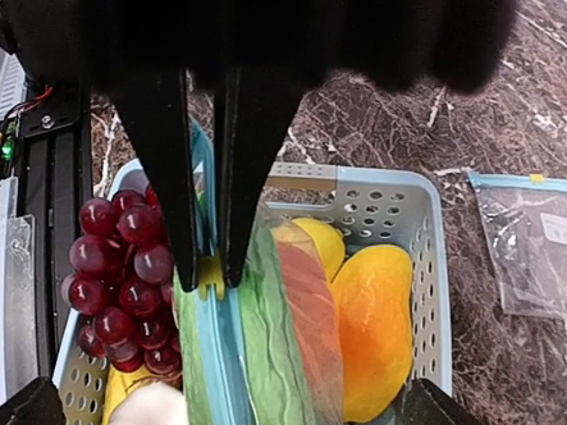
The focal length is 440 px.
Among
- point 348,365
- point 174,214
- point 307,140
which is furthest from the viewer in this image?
point 307,140

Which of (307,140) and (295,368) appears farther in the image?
(307,140)

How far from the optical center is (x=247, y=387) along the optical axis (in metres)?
0.121

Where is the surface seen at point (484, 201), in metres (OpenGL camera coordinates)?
(0.174, 0.007, -0.354)

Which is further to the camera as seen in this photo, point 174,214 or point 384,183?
point 384,183

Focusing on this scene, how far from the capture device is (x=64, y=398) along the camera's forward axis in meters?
0.207

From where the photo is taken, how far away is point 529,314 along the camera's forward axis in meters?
0.304

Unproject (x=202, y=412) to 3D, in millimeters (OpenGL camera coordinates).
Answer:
(-22, -60, -119)

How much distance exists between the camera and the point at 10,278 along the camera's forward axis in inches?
12.48

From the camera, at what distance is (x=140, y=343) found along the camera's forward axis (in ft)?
0.688

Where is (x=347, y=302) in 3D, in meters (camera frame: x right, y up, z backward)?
(0.040, -0.055, -0.266)

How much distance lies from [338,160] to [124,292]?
0.235 m

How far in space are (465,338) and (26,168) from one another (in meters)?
0.424

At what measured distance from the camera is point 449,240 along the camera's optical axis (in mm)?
344

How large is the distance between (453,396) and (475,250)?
0.120 metres

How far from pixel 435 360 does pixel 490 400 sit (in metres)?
0.104

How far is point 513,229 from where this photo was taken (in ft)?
1.101

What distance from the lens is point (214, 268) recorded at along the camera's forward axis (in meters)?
0.130

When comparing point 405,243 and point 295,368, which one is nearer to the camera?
point 295,368

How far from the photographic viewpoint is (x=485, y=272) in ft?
1.078

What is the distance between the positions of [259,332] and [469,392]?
0.750 feet

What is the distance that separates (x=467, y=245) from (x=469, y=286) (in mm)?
36

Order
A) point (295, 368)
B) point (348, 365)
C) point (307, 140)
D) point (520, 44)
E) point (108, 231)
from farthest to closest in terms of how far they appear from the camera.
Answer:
point (520, 44), point (307, 140), point (348, 365), point (108, 231), point (295, 368)
